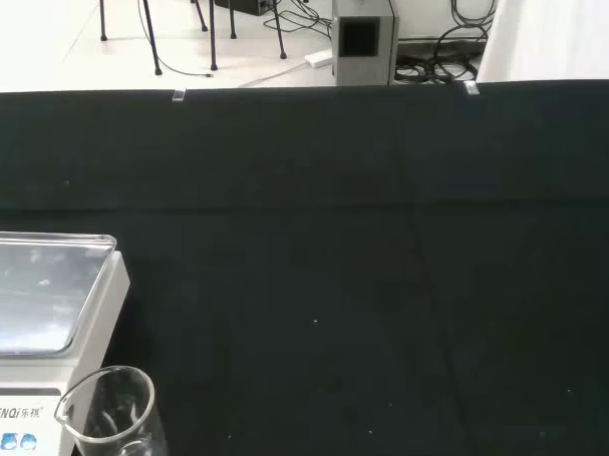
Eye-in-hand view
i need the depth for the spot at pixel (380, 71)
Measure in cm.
214.4 centimetres
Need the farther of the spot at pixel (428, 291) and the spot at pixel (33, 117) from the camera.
the spot at pixel (33, 117)
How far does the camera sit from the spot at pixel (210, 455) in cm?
53.4 centimetres
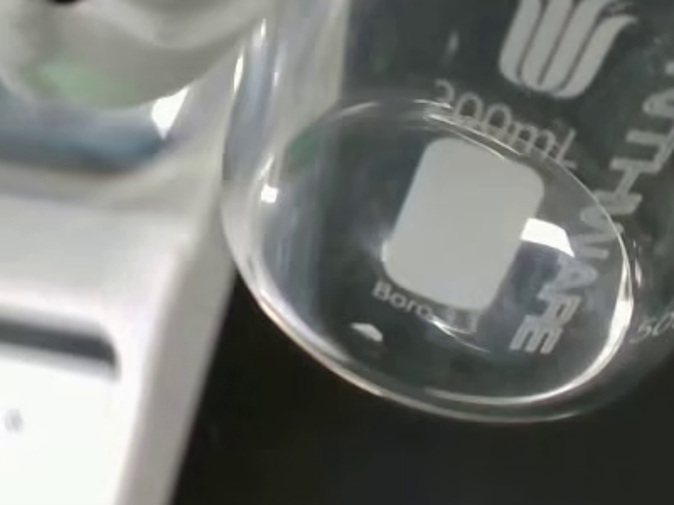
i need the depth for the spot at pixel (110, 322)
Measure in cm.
17.0 centimetres
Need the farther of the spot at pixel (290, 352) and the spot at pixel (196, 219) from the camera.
the spot at pixel (290, 352)
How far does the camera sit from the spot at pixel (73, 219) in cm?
17.9 centimetres
